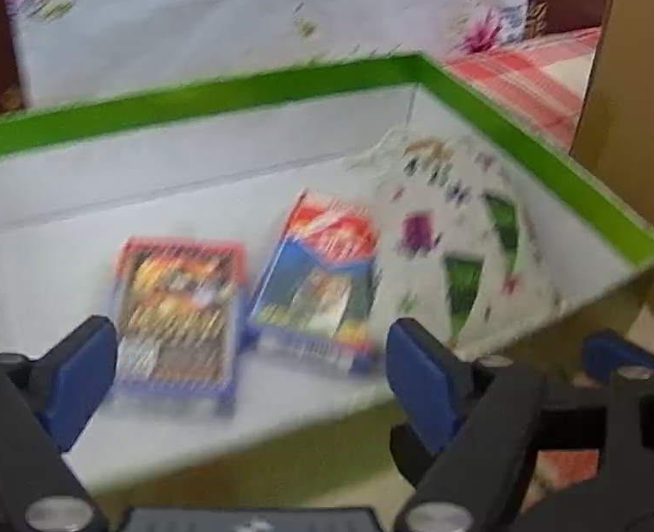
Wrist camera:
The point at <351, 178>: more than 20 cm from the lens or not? Yes
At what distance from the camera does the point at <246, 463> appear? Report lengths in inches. 7.1 in
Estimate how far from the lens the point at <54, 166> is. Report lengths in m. 0.308 m
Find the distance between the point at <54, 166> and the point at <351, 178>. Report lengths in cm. 17.3 cm
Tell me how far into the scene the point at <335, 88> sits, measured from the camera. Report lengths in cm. 36.7 cm
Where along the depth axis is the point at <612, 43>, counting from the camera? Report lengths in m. 0.315 m
